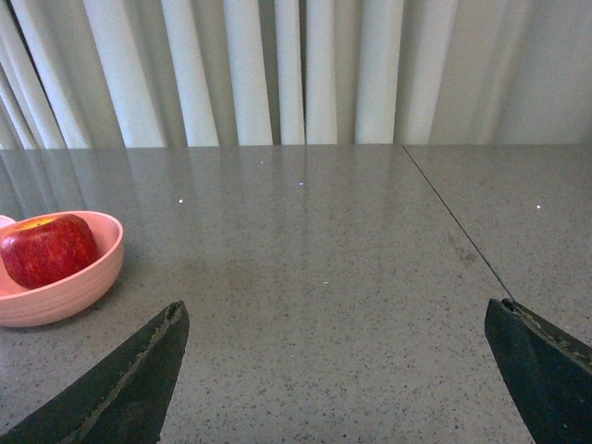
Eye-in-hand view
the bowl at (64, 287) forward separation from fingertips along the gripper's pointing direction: 0.14 m
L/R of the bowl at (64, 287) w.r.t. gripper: left
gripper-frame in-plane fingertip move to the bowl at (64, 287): left 0.19 m; down 0.11 m
